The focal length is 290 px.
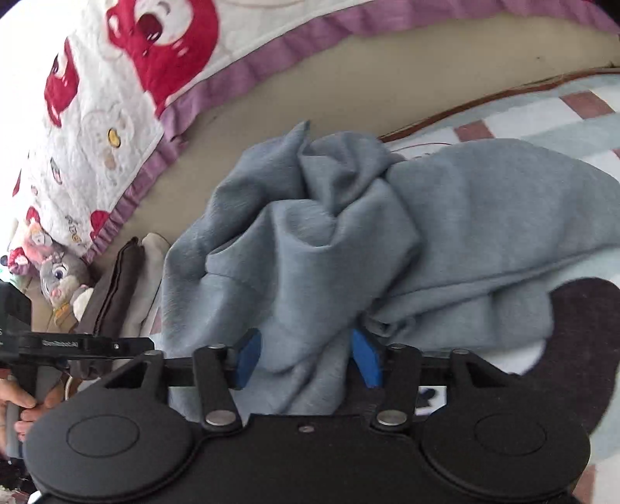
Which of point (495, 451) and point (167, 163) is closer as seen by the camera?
point (495, 451)

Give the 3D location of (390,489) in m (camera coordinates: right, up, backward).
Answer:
(0.014, -0.038, -0.036)

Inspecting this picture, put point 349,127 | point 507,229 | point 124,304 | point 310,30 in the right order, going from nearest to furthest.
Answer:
point 507,229, point 310,30, point 349,127, point 124,304

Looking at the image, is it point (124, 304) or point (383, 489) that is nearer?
point (383, 489)

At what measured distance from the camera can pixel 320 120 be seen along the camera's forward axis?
376 mm

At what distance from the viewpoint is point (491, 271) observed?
0.160 m

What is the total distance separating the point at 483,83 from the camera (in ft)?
0.886

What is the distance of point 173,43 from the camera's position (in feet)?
0.890

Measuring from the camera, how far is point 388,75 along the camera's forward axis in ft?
0.998

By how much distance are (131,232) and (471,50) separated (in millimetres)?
763

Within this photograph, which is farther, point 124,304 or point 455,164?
point 124,304

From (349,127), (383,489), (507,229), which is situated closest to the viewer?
(383,489)

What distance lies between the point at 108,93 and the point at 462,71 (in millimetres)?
535

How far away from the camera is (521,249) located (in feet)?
0.497

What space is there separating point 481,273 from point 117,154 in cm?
58.6

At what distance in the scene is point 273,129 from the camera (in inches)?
15.64

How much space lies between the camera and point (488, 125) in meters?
0.279

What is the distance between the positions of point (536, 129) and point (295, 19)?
316mm

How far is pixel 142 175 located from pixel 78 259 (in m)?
0.510

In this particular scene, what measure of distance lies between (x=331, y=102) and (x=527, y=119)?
10.43 inches

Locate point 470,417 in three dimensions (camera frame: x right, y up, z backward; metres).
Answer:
(0.037, -0.035, -0.050)

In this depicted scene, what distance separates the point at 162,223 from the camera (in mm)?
588

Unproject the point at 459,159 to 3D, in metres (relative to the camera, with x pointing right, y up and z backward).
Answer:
(0.139, 0.092, -0.223)
